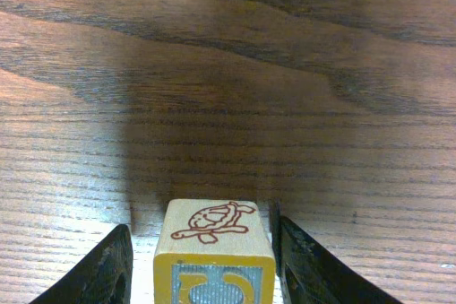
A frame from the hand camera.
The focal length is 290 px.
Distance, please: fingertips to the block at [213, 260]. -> About 1.0 inches from the block at [213, 260].
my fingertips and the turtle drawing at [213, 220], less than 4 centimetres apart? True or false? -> true
